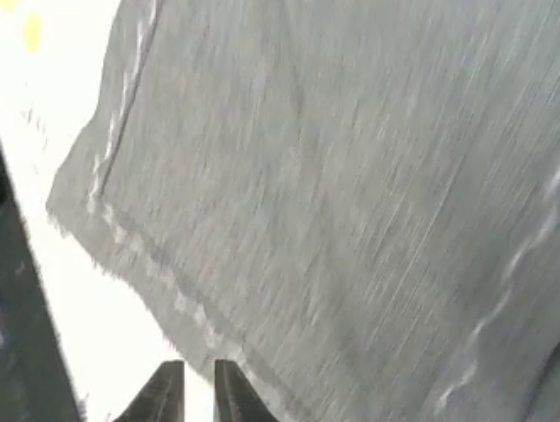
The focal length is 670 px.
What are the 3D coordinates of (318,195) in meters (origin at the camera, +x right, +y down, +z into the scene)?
(0.012, -0.005, 0.224)

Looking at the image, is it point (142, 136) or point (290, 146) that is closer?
point (290, 146)

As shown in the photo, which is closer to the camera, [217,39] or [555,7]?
[555,7]

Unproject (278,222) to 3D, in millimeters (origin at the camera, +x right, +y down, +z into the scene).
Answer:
(-1, 5, 235)

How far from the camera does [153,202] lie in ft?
0.909

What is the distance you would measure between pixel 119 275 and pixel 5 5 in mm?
185

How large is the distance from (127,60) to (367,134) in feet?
0.415

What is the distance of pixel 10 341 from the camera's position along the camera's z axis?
38.8 cm

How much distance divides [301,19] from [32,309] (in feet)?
0.775

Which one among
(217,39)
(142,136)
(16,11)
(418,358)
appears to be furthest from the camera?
(16,11)

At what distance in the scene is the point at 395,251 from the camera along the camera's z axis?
0.672 ft

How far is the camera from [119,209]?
0.947 feet

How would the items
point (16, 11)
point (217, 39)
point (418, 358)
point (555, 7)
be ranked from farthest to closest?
point (16, 11) > point (217, 39) > point (418, 358) > point (555, 7)

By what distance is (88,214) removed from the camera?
0.977 ft

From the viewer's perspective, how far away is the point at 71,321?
0.339 m

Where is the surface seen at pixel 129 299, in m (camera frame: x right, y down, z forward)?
(-0.070, 0.041, 0.304)

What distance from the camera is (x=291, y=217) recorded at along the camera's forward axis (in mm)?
232

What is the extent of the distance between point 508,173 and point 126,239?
0.542 feet

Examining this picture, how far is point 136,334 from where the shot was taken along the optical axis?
301 mm

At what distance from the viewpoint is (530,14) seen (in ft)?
0.590

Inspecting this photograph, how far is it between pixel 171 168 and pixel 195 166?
0.013m

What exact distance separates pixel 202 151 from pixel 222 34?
1.70 inches
